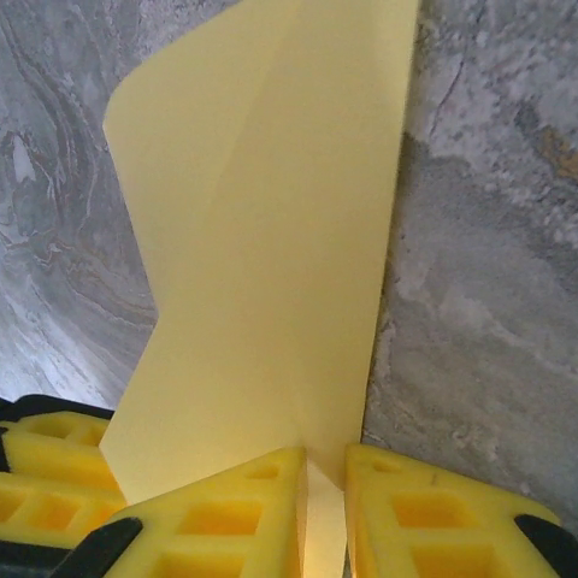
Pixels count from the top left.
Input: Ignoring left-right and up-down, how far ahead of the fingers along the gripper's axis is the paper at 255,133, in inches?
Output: 0.8
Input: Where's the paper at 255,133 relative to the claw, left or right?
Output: left
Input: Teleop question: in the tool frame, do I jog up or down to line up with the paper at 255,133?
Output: up
